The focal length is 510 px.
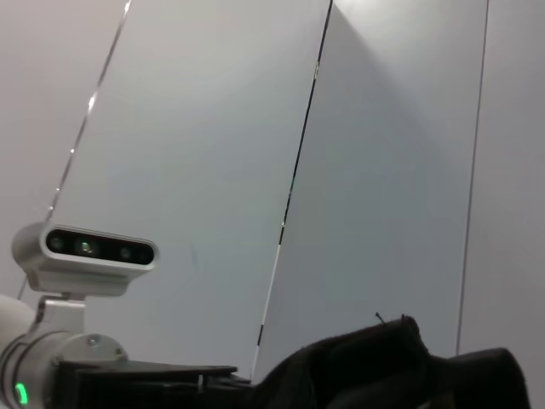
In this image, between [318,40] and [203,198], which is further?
[318,40]

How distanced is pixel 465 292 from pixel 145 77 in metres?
0.596

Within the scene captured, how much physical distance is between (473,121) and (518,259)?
0.223 metres

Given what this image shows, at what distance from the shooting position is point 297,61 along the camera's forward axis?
103.7 centimetres

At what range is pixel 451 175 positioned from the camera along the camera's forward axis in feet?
2.433

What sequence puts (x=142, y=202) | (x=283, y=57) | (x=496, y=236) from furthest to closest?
(x=283, y=57) → (x=142, y=202) → (x=496, y=236)

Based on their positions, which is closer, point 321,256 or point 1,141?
point 1,141

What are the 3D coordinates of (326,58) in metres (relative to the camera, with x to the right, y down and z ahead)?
(0.099, -0.304, 1.067)

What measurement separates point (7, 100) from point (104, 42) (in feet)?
0.590

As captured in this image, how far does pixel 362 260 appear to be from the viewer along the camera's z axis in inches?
31.71

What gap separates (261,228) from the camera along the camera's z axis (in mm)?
941

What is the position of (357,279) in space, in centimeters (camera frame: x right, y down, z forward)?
(12.2, 11.5, 79.8)

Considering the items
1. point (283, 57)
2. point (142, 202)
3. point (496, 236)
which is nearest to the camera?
point (496, 236)

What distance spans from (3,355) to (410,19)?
835 millimetres

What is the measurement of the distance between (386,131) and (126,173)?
431mm

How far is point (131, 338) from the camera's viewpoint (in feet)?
2.606

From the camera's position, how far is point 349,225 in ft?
2.797

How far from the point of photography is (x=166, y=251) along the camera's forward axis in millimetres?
840

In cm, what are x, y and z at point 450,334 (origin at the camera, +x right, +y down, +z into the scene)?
(21.7, 16.2, 65.5)

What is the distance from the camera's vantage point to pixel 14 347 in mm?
352

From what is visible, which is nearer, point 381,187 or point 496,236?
point 496,236

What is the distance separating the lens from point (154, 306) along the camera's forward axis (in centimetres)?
81.9

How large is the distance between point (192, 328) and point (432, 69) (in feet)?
1.887
